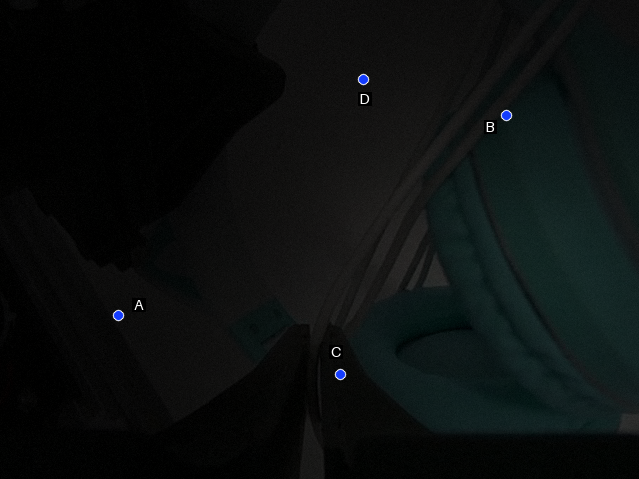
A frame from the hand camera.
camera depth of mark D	37.7 centimetres
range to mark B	11.8 centimetres
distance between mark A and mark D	24.4 centimetres
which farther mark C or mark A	mark A
